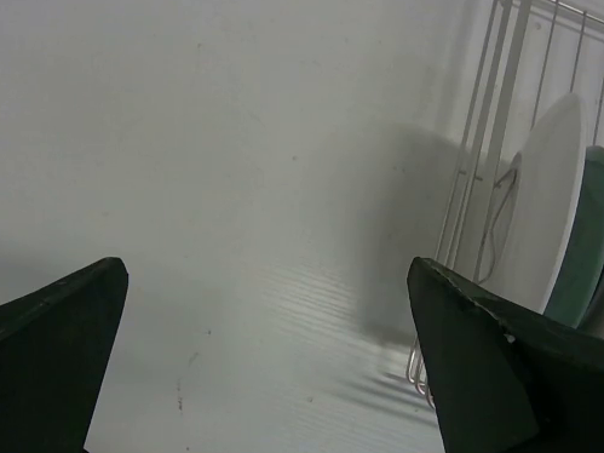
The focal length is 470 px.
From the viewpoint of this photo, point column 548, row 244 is 23 centimeters away.
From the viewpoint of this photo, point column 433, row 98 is 42 centimeters away.
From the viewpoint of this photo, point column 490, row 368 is 9 centimeters away.
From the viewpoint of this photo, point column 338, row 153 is 39 centimeters away.
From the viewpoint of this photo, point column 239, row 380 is 35 centimeters away.
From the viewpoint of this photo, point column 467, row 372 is 10 centimeters away.
